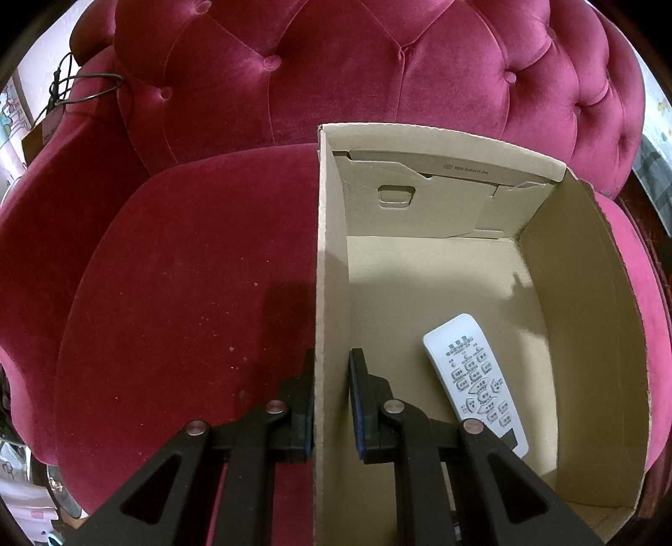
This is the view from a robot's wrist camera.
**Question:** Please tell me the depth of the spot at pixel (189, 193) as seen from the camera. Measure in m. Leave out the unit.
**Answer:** 0.305

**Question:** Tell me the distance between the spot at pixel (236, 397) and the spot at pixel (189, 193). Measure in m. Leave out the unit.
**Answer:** 0.280

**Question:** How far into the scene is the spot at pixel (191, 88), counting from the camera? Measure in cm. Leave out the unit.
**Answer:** 26.0

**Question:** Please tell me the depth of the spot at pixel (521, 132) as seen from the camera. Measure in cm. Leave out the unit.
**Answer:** 27.8

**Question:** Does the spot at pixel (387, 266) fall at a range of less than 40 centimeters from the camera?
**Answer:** Yes.

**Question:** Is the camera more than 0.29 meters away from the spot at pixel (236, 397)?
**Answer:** No.

